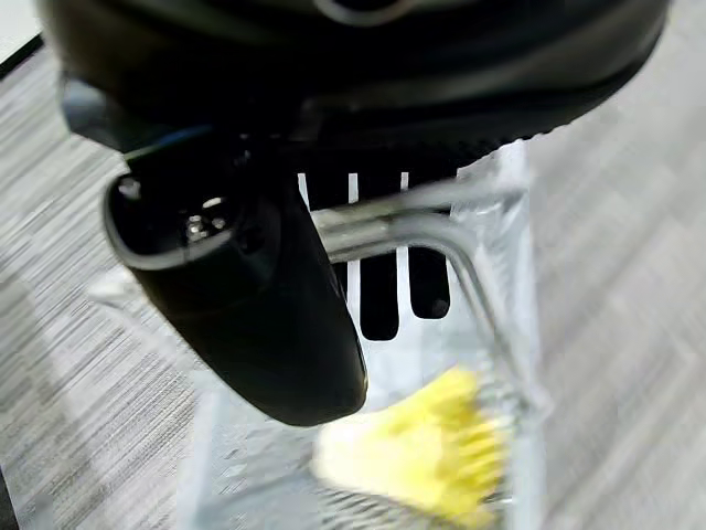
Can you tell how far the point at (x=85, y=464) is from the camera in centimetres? 66.1 centimetres
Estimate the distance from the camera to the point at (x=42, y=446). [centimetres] 69.3 centimetres
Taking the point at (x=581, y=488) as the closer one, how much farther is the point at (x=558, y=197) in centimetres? 18.3 centimetres
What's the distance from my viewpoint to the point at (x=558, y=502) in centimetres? 48.9 centimetres
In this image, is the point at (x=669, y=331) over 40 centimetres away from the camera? yes
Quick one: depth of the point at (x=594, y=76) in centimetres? 5.5 centimetres
